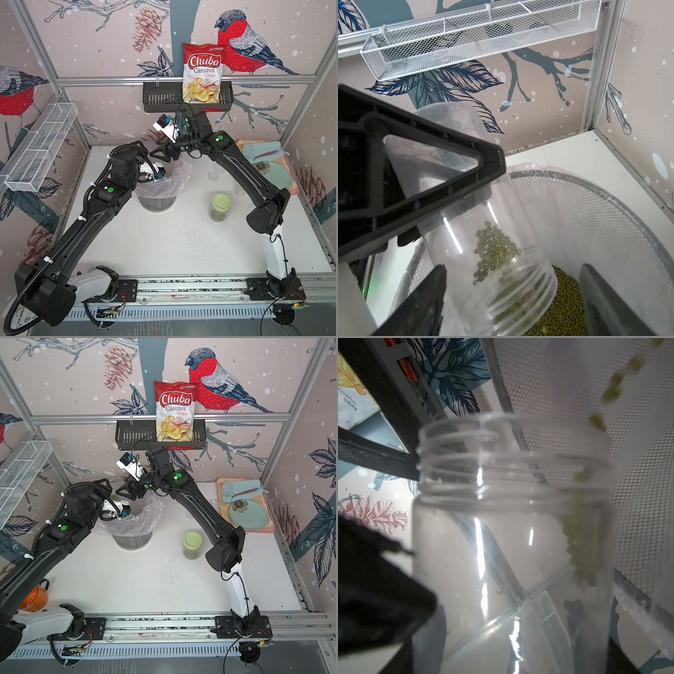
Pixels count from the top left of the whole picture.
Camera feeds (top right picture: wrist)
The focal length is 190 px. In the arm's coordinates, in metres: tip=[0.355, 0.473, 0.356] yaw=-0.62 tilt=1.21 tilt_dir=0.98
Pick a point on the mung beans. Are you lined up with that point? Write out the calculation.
Mung beans: at (496, 250)
Spot straight below the gripper: (512, 274)
Gap right in the picture ≈ -0.008 m
Gap up in the picture ≈ 0.009 m
Picture right, in the arm's axes = (cos(yaw), sin(yaw)) = (cos(-0.62), sin(-0.62)) = (0.814, -0.581)
Picture up, in the arm's axes = (-sin(yaw), cos(yaw)) = (0.581, 0.814)
Move = gap right × picture right + gap up × picture up = -0.008 × (0.814, -0.581) + 0.009 × (0.581, 0.814) = (-0.001, 0.012) m
Goal = tip + move = (0.355, 0.473) + (-0.001, 0.012) = (0.354, 0.485) m
Length of the move = √((-0.001)² + 0.012²) = 0.012 m
Lined up (within 0.02 m)? 0.012 < 0.02, so yes
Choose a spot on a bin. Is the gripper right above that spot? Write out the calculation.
Bin: at (616, 209)
Spot straight below the gripper: (512, 274)
Gap right in the picture ≈ 0.101 m
Gap up in the picture ≈ 0.073 m
Picture right, in the arm's axes = (cos(yaw), sin(yaw)) = (cos(-0.62), sin(-0.62)) = (0.814, -0.581)
Picture up, in the arm's axes = (-sin(yaw), cos(yaw)) = (0.581, 0.814)
Move = gap right × picture right + gap up × picture up = 0.101 × (0.814, -0.581) + 0.073 × (0.581, 0.814) = (0.125, 0.001) m
Goal = tip + move = (0.355, 0.473) + (0.125, 0.001) = (0.480, 0.474) m
Length of the move = √(0.125² + 0.001²) = 0.125 m
Lined up (within 0.02 m)? 0.125 ≥ 0.02, so no
